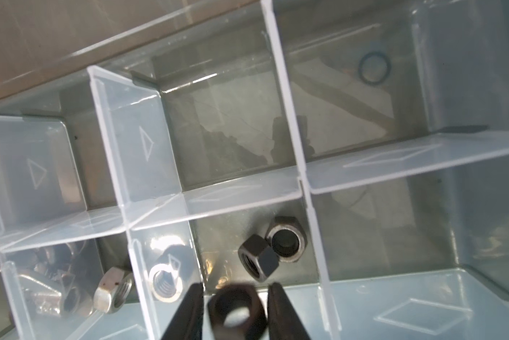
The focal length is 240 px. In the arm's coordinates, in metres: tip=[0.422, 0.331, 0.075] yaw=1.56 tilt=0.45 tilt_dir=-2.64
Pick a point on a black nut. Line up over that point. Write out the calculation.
Black nut: pixel (234, 300)
Where the gripper would land: (232, 296)
Error right in the image: about 0.002 m
Error up in the image: about 0.002 m
Image right, in the arm's axes = (cos(yaw), sin(yaw)) = (cos(1.56), sin(1.56)) = (0.011, 1.000)
Image up, in the arm's axes = (-sin(yaw), cos(yaw)) = (-1.000, 0.011)
Move = error right * image right + error up * image up = 0.002 * (0.011, 1.000) + 0.002 * (-1.000, 0.011) = (-0.002, 0.002) m
New position = tip + move = (0.422, 0.331) + (-0.002, 0.002) = (0.420, 0.333) m
Distance to move = sqrt((-0.002)^2 + 0.002^2) = 0.003 m
Lined up already (within 0.02 m)? 0.003 < 0.02, so yes
